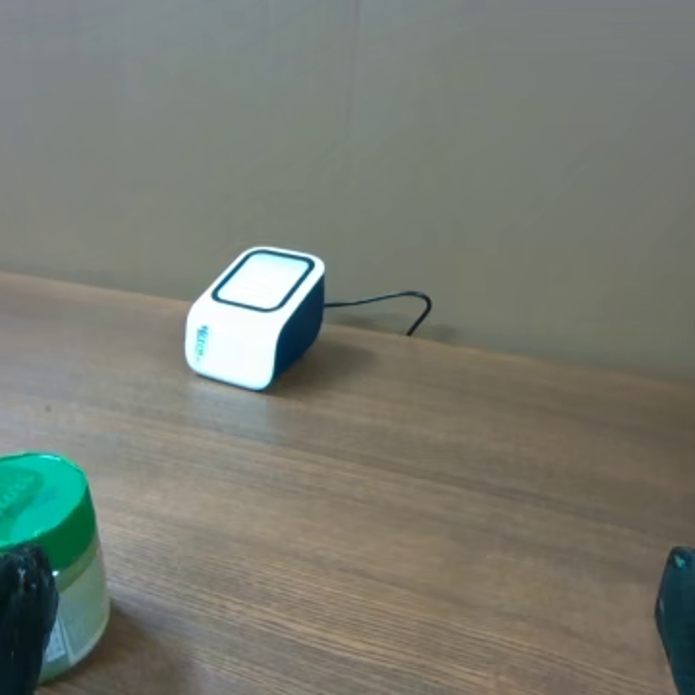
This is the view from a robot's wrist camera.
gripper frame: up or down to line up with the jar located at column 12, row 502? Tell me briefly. You'd move down.
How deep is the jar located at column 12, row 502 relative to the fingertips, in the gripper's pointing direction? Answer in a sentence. In the pointing direction, the distance still to close between the jaws and the jar located at column 12, row 502 is 14.0cm.
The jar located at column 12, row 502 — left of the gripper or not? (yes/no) Yes.
